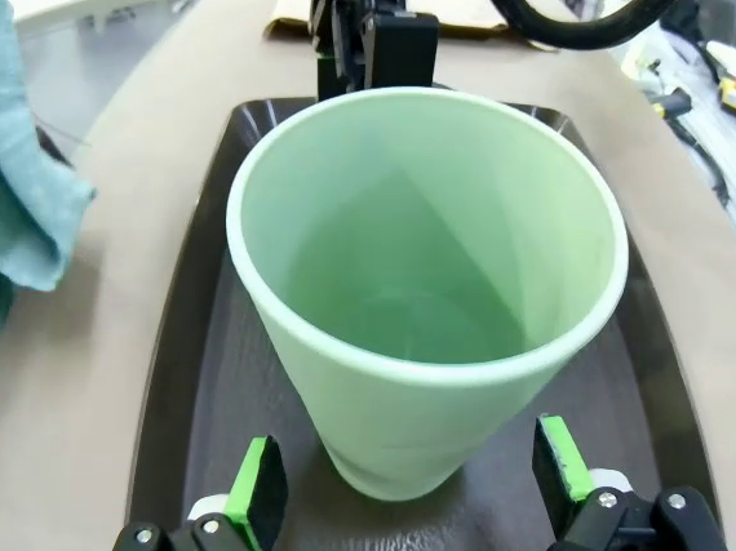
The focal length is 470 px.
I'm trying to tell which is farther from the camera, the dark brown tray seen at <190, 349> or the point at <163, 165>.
The point at <163, 165>
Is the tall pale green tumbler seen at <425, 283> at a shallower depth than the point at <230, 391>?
Yes
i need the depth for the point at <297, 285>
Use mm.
136 mm
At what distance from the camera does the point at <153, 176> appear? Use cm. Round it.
35 cm
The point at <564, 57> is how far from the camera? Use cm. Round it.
51 cm
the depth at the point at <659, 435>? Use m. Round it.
0.22 m
